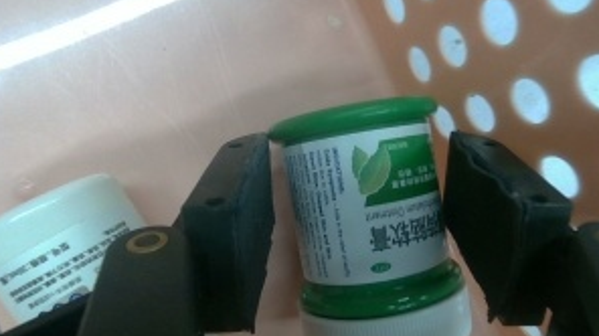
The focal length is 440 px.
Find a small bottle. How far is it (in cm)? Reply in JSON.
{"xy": [385, 298], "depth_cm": 8.8}
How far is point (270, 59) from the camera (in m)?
0.118
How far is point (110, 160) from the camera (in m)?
0.111
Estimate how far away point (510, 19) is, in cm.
7.5
